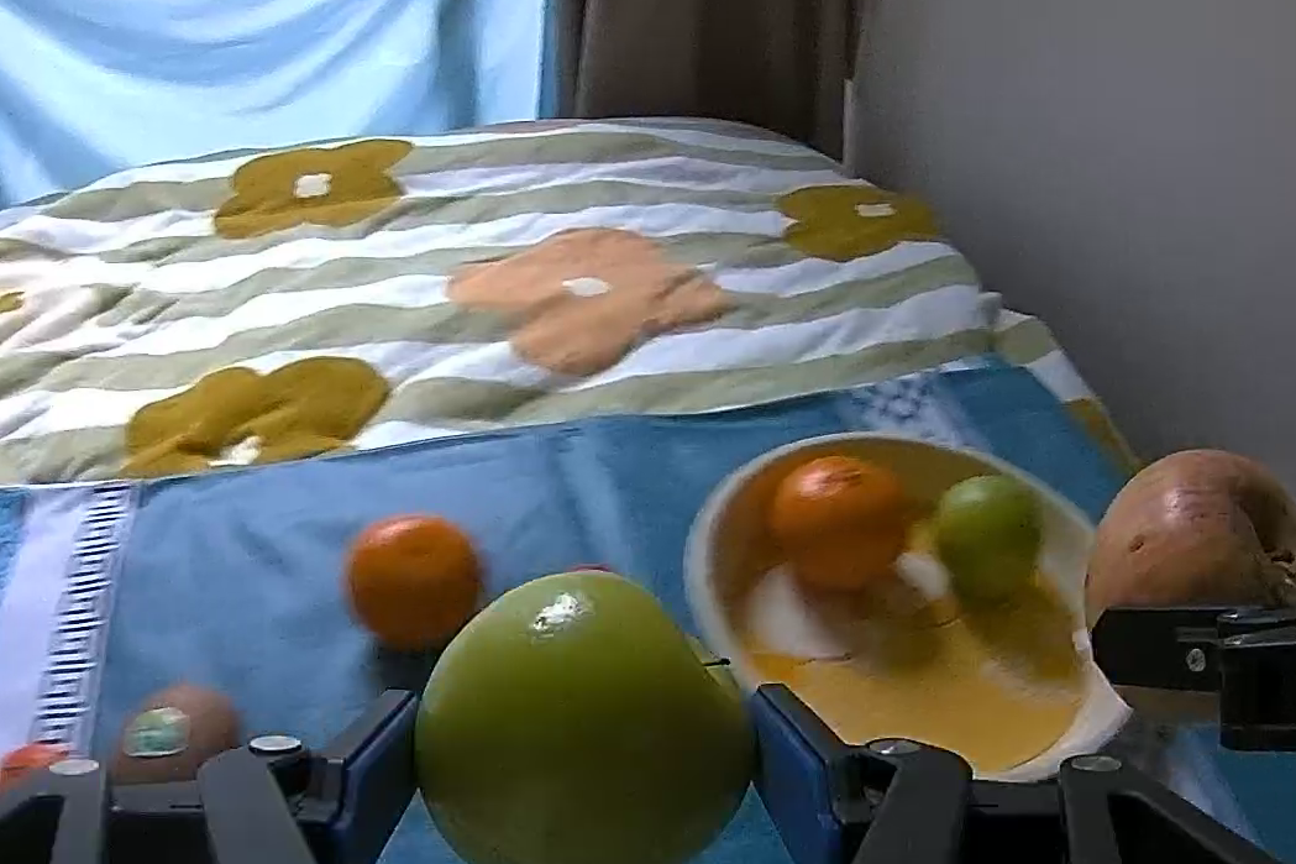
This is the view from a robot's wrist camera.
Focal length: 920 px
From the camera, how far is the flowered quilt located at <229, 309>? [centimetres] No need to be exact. 95cm
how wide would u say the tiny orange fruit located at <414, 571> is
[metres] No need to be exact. 0.05m
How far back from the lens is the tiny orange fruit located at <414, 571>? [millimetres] 352mm
